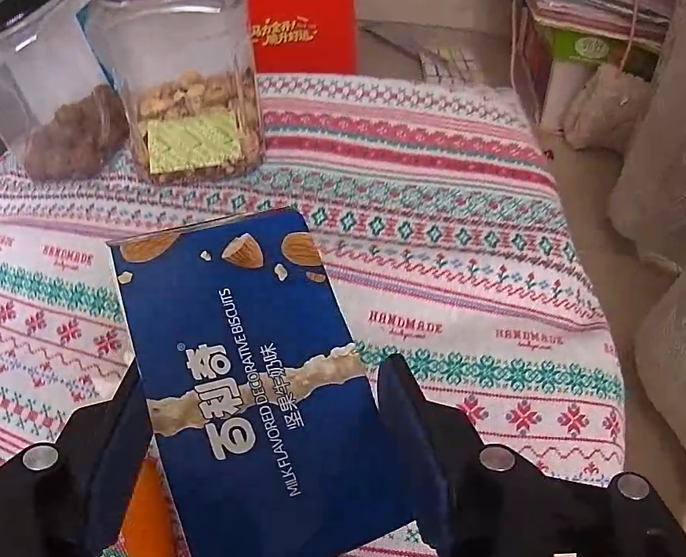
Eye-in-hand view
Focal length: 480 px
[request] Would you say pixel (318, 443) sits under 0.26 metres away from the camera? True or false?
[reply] True
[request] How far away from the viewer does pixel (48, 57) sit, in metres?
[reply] Approx. 0.245 metres
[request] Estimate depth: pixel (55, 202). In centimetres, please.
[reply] Approx. 30.6 centimetres
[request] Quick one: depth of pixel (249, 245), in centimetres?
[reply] Approx. 13.4 centimetres
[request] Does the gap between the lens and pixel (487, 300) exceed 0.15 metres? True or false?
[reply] True
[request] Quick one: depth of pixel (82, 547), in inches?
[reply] Approx. 2.3 inches
